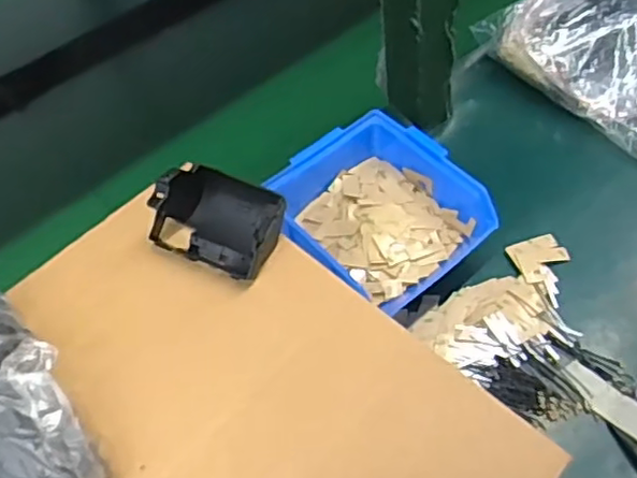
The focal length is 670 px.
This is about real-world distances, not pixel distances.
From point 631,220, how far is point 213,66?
443 mm

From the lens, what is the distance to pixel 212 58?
720mm

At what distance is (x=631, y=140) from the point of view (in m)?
0.553

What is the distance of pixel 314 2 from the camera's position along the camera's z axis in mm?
723

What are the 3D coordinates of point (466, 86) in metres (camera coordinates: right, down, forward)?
(0.144, -0.147, 0.635)

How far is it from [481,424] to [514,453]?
0.069 ft

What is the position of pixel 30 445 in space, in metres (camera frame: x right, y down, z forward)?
(-0.130, 0.094, 0.322)

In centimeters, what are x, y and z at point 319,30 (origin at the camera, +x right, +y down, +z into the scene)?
(0.3, -22.0, 70.6)

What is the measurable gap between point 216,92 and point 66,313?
356 mm

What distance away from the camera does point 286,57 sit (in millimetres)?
703

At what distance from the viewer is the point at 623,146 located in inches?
22.07

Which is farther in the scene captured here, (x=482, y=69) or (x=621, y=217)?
(x=482, y=69)

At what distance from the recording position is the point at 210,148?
660mm

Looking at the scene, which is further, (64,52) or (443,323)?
(64,52)

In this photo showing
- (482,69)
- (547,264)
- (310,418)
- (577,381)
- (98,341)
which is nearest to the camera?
(310,418)

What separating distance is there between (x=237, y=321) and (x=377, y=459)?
0.368ft

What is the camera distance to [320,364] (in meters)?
0.368

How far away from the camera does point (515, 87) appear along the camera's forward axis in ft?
2.071

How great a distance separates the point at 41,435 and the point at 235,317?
11.4cm

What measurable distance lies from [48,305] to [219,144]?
292 mm

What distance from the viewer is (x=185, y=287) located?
40.5 centimetres

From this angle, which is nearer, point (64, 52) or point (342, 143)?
point (342, 143)

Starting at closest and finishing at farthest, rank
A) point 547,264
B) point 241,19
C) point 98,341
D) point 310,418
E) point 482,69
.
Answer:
point 310,418, point 98,341, point 547,264, point 482,69, point 241,19
